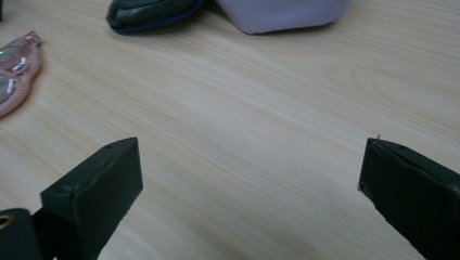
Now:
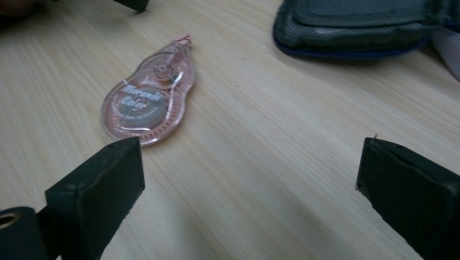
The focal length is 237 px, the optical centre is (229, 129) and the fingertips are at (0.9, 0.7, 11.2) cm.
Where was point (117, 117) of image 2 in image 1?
out of view
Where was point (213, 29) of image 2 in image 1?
[61, 26]
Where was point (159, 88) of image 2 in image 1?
[5, 74]
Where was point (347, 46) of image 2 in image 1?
[151, 17]
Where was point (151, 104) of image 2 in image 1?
out of view
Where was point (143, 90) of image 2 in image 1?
out of view
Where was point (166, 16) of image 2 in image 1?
[22, 22]
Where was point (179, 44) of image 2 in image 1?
[23, 39]
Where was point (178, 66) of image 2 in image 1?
[23, 56]
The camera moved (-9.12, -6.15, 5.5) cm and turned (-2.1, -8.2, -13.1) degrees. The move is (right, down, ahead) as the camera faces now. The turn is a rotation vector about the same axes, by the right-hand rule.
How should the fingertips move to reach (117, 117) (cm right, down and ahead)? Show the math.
In image 1: out of view, so can't triangulate
Depth ≈ 14.6 cm
Right of the camera = (x - centre x) × depth / focal length = (117 - 229) × 14.6 / 237 = -6.9 cm
Down from the camera = (y - centre y) × depth / focal length = (117 - 129) × 14.6 / 237 = -0.7 cm
Offset = (right, down, depth) - fingertips = (-6.9, -0.7, 14.6) - (0.9, 0.7, 11.2) = (-7.8, -1.4, 3.4) cm
Between the fingers? no
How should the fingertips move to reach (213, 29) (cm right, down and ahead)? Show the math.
In image 1: (61, 26)
Lens distortion: small
With the camera's turn undone = (61, 26) rotated by (2.1, 8.2, 13.1) degrees = (131, -6)
Shift in x = 131 - 213 = -82 px
Pixels from centre = 131 - 229 = -98 px
Depth = (focal length × move right - pixels from centre × move ahead) / shift = (237 × (-9.12) - (-98) × 5.5) / (-82) = (-2161.44 - (-539)) / (-82) = -1622.44 / (-82) = 19.8 cm
Right of the camera = (x - centre x) × depth / focal length = (213 - 229) × 19.8 / 237 = -1.3 cm
Down from the camera = (y - centre y) × depth / focal length = (29 - 129) × 19.8 / 237 = -8.4 cm
Offset = (right, down, depth) - fingertips = (-1.3, -8.4, 19.8) - (0.9, 0.7, 11.2) = (-2.2, -9.1, 8.6) cm
Between the fingers? no
